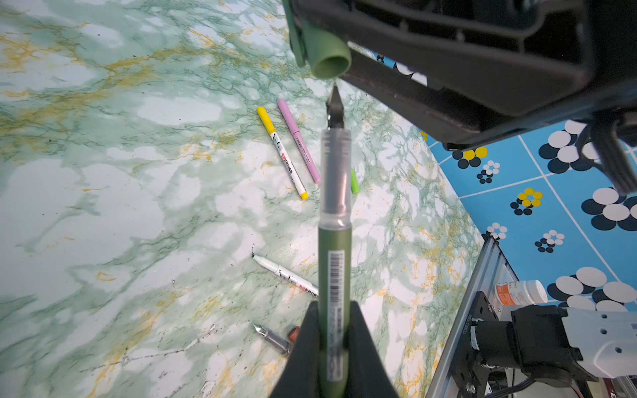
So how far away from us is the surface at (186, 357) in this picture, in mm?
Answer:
approximately 186 mm
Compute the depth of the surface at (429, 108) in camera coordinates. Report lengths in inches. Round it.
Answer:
approximately 3 in
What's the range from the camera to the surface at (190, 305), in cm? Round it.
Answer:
approximately 20 cm
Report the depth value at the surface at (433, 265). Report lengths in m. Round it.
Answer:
approximately 0.43 m
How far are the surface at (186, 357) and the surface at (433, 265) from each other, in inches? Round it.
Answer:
approximately 16 in
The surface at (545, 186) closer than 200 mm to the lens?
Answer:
no
